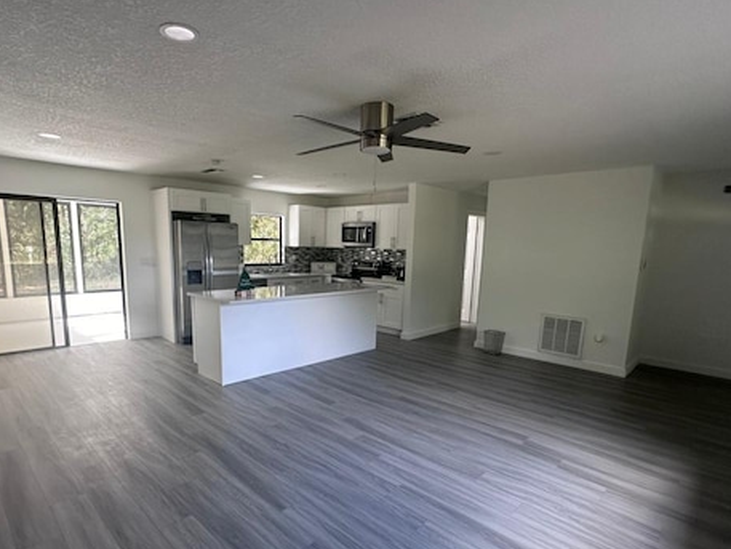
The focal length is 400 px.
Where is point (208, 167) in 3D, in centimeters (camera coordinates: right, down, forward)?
(-216, -142, 547)

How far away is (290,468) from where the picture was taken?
8.54ft

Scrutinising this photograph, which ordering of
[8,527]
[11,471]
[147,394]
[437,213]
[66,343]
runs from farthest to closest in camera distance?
[437,213] → [66,343] → [147,394] → [11,471] → [8,527]

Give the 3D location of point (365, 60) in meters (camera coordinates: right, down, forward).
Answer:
(-0.02, -1.13, 2.28)

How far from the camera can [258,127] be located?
11.6ft

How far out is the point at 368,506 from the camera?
2.25 metres

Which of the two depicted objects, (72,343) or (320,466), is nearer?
(320,466)

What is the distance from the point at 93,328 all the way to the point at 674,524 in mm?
7567

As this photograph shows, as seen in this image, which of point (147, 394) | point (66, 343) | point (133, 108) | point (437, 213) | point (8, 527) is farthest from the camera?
point (437, 213)

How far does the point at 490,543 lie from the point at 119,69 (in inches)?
133

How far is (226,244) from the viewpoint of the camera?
6.35 metres

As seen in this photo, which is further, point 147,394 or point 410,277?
point 410,277

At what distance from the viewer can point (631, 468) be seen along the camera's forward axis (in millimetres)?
2873

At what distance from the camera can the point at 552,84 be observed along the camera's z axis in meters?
2.58

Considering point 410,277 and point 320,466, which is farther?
point 410,277

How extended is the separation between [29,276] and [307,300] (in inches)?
161

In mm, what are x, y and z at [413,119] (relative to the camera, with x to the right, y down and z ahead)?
(277, -927, 2578)

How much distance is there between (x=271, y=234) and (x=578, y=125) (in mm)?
5867

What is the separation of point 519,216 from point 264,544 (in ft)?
17.3

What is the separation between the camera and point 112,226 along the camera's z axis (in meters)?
5.90

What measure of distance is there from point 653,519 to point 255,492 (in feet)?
7.72

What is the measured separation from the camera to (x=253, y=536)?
6.36 ft

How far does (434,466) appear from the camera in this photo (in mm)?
2735
